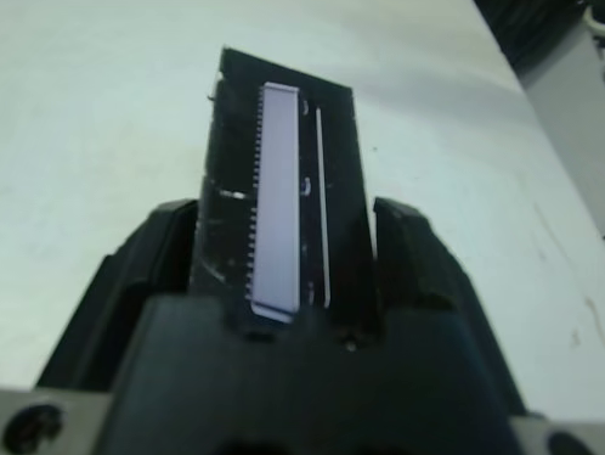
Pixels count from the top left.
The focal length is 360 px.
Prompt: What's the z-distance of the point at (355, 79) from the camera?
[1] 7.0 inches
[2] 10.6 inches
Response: 2

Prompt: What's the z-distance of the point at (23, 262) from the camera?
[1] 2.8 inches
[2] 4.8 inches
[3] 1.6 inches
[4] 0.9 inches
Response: 2

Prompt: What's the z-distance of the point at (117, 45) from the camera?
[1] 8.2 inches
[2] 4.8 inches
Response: 1

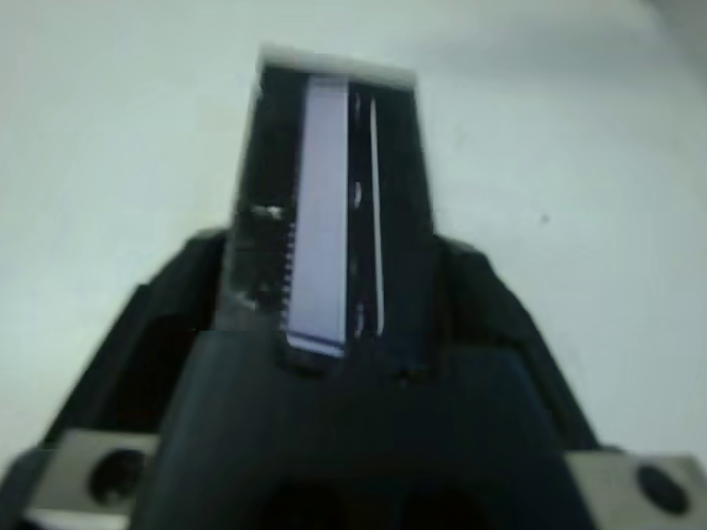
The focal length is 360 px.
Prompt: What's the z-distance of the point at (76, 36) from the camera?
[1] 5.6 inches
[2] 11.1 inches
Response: 1

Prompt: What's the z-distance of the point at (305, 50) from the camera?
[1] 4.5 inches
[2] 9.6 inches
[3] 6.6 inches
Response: 3

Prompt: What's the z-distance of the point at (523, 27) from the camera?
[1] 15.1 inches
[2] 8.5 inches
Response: 2

